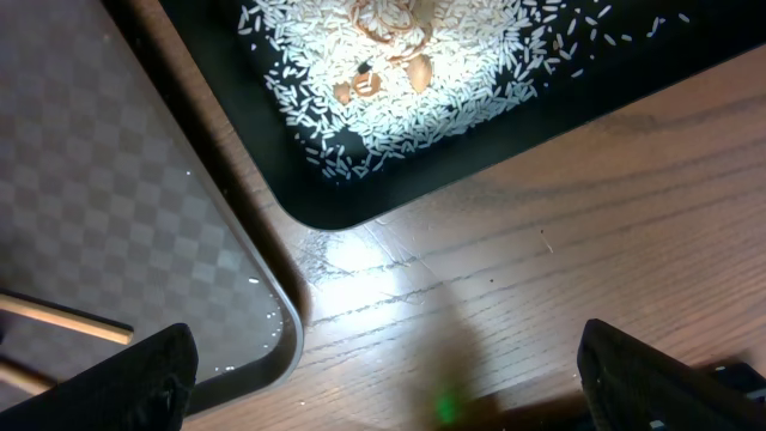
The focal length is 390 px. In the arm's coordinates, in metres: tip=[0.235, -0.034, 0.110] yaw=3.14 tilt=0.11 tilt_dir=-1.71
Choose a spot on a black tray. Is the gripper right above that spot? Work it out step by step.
Black tray: pixel (395, 205)
Where the gripper would land: (376, 207)
Gap right in the picture ≈ 0.008 m
Gap up in the picture ≈ 0.013 m
Picture right, in the arm's axes = (cos(yaw), sin(yaw)) = (cos(3.14), sin(3.14)) = (-1.000, 0.002)
Picture up, in the arm's axes = (-sin(yaw), cos(yaw)) = (-0.002, -1.000)
Move = gap right × picture right + gap up × picture up = 0.008 × (-1.000, 0.002) + 0.013 × (-0.002, -1.000) = (-0.008, -0.013) m
New position = tip + move = (0.235, -0.034) + (-0.008, -0.013) = (0.227, -0.047) m
Length of the move = √((-0.008)² + (-0.013)²) = 0.015 m
Lined up (within 0.02 m)? 0.015 < 0.02, so yes
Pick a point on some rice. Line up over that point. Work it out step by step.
Rice: pixel (403, 84)
Where the gripper would land: (376, 207)
Gap right in the picture ≈ 0.013 m
Gap up in the picture ≈ 0.064 m
Picture right, in the arm's axes = (cos(yaw), sin(yaw)) = (cos(3.14), sin(3.14)) = (-1.000, 0.002)
Picture up, in the arm's axes = (-sin(yaw), cos(yaw)) = (-0.002, -1.000)
Move = gap right × picture right + gap up × picture up = 0.013 × (-1.000, 0.002) + 0.064 × (-0.002, -1.000) = (-0.013, -0.064) m
New position = tip + move = (0.235, -0.034) + (-0.013, -0.064) = (0.222, -0.098) m
Length of the move = √((-0.013)² + (-0.064)²) = 0.065 m
Lined up already (within 0.02 m)? 0.065 ≥ 0.02, so no
